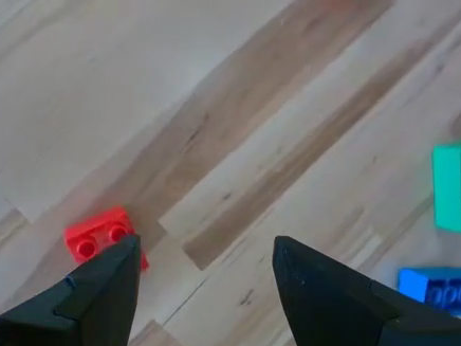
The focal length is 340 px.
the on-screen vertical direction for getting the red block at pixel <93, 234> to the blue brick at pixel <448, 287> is down
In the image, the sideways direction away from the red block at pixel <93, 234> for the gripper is right.
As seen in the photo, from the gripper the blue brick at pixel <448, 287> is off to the right.
